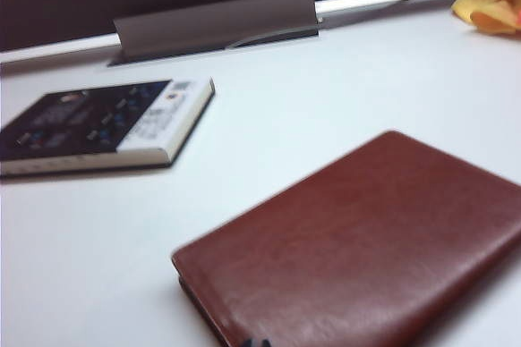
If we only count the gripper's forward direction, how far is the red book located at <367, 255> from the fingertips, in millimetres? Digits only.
128
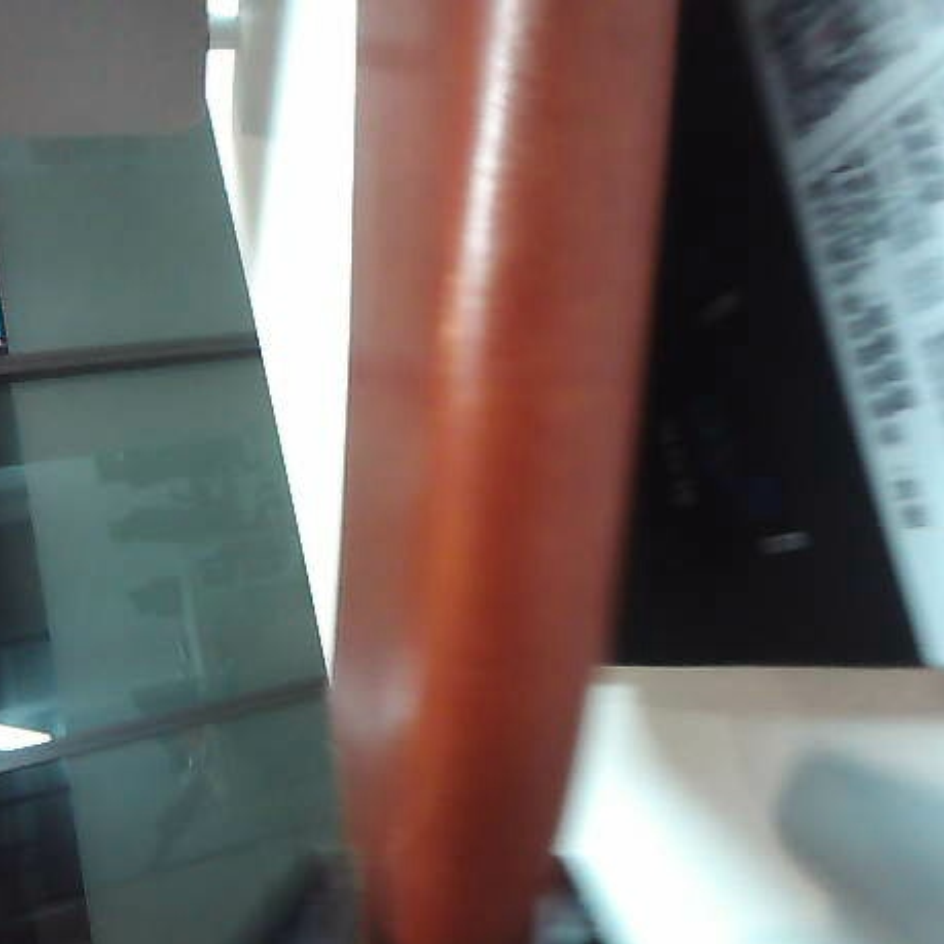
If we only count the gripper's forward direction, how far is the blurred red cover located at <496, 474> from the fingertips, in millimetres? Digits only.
20
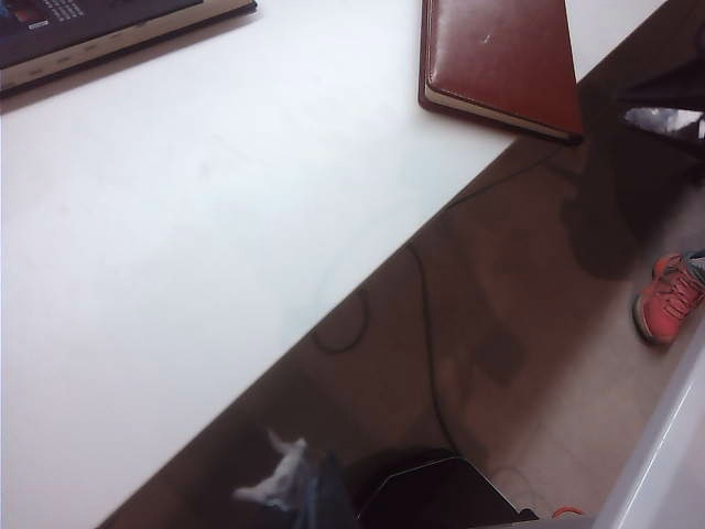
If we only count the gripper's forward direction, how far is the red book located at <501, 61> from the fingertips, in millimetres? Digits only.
400
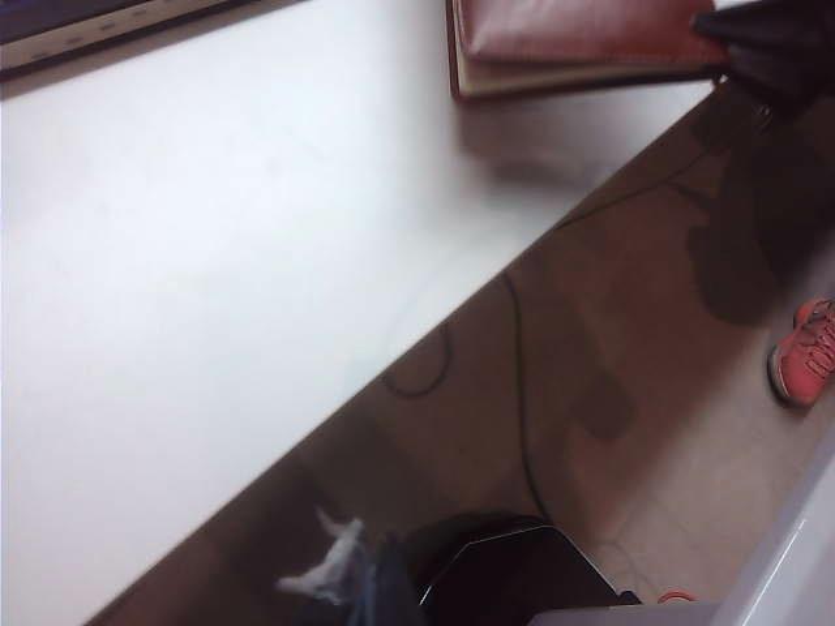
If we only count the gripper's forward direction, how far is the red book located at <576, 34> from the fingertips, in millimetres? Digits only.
285
